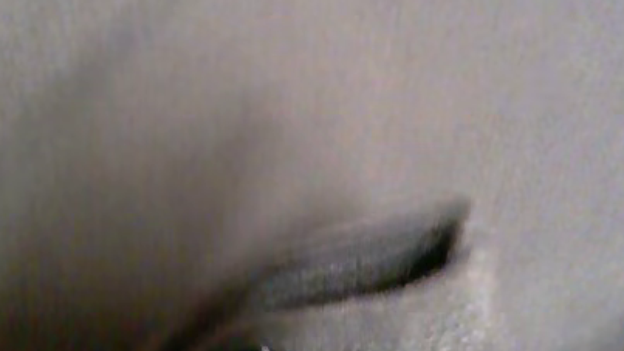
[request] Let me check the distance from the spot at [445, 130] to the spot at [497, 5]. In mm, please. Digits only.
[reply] 45
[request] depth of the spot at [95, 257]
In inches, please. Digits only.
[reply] 4.5
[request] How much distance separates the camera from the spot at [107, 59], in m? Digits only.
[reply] 0.122
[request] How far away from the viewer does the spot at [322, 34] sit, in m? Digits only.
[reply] 0.140
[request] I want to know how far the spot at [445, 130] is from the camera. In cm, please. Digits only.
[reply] 14.8
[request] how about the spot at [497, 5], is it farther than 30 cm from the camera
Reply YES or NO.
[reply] NO
